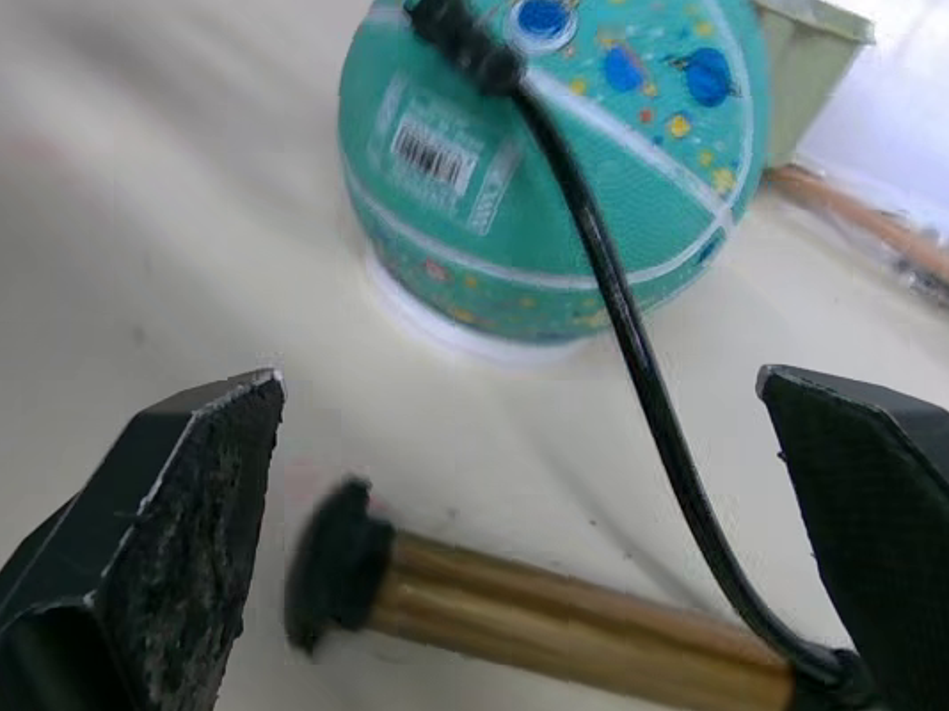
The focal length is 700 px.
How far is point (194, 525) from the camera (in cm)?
7.1
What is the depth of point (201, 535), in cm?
7.2
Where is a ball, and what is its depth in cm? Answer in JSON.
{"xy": [638, 39], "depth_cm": 22.0}
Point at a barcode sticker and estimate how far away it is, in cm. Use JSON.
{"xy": [422, 148], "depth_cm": 22.8}
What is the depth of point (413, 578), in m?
0.185
